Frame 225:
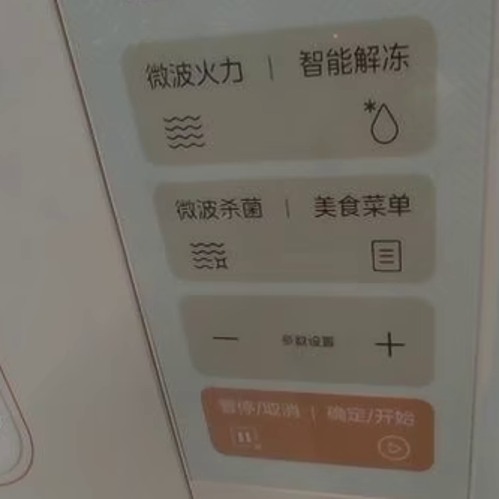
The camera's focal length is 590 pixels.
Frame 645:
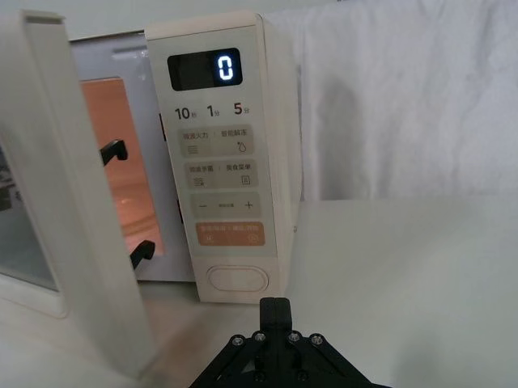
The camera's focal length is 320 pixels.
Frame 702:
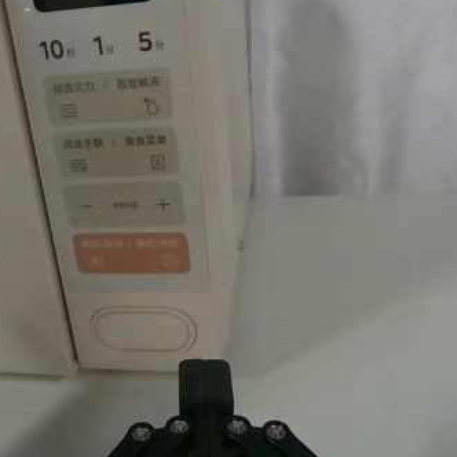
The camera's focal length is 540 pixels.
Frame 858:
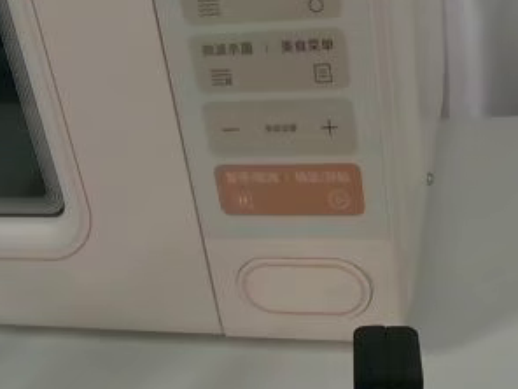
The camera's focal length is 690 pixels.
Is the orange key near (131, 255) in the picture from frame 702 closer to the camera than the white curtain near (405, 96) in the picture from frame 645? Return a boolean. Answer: true
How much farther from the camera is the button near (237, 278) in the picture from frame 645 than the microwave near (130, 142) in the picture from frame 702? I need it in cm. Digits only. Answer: 3.9
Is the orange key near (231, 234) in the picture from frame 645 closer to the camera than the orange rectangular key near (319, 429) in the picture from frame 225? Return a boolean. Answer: false
